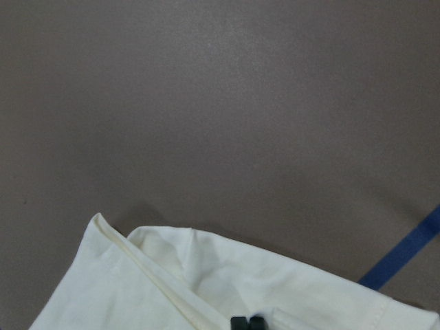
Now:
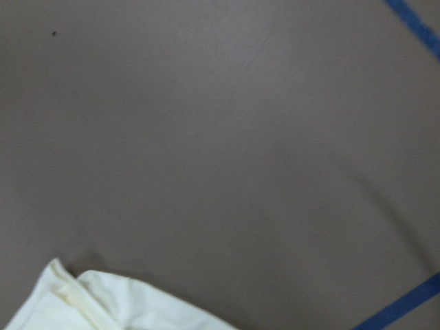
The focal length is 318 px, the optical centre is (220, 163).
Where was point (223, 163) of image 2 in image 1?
[281, 34]
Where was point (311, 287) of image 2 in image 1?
[430, 139]
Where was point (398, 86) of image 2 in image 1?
out of view
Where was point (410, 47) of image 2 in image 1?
out of view
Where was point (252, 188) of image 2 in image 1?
[324, 51]
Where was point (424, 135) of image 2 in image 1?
out of view
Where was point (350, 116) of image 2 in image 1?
out of view
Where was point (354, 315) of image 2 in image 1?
out of view
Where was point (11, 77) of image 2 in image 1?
[12, 21]
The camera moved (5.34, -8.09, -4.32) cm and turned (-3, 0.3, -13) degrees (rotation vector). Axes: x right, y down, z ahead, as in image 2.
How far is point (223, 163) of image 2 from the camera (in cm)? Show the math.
In image 1: (281, 34)
Lens distortion: small
Without the rotation = (281, 34) rotated by (3, -0.3, 13) degrees = (311, 32)
Parallax in y = 32 - 163 = -131 px
Pixels from centre = 32 - 163 = -131 px
Depth = (focal length * move down - pixels from centre * move ahead) / parallax = (318 * (-8.09) - (-131) * (-4.32)) / (-131) = (-2572.62 - 565.92) / (-131) = -3138.54 / (-131) = 24.0 cm
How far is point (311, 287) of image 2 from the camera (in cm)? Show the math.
In image 1: (430, 139)
Lens distortion: small
Without the rotation = (430, 139) rotated by (3, -0.3, 13) degrees = (430, 170)
Parallax in x = 430 - 311 = 119 px
Pixels from centre = 430 - 220 = 210 px
Depth = (focal length * move right - pixels from centre * move ahead) / parallax = (318 * 5.34 - 210 * (-4.32)) / 119 = (1698.12 - (-907.2)) / 119 = 2605.32 / 119 = 21.9 cm
